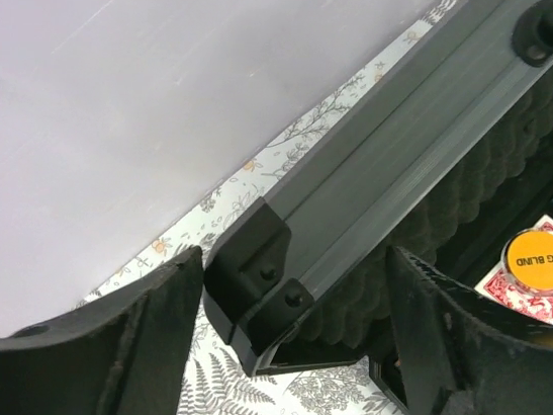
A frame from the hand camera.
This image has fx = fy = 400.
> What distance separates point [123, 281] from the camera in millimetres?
~465 mm
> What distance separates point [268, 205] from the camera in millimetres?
~145 mm
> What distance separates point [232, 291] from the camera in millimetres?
~141 mm
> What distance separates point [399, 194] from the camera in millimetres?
~132 mm
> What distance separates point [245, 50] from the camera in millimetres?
~335 mm
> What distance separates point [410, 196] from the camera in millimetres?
~131 mm
